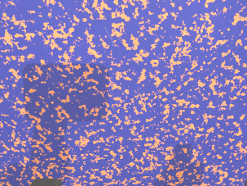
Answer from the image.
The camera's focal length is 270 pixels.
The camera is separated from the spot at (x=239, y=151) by 21.2 cm.
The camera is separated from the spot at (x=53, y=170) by 22.8 cm.
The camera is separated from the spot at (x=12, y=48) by 18.5 cm.
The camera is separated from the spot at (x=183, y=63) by 18.2 cm.
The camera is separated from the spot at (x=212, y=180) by 22.7 cm.
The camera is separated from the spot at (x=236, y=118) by 19.9 cm.
